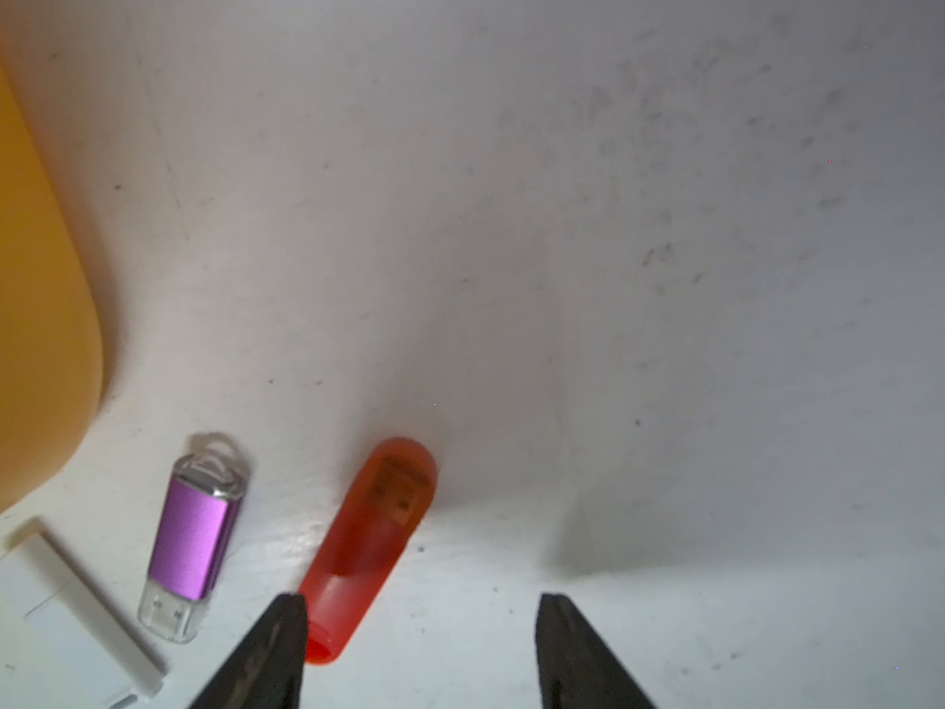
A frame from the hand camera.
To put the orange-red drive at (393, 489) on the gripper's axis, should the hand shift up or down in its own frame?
up

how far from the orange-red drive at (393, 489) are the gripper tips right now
roughly 26 millimeters

